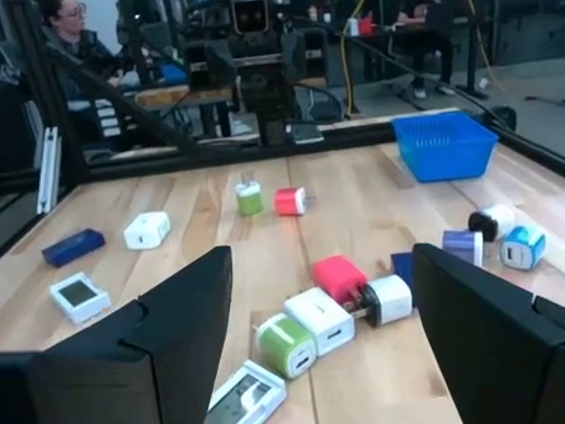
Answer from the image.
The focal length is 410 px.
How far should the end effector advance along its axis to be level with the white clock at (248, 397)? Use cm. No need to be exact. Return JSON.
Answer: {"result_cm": 11}
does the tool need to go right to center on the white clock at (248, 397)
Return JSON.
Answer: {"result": false}
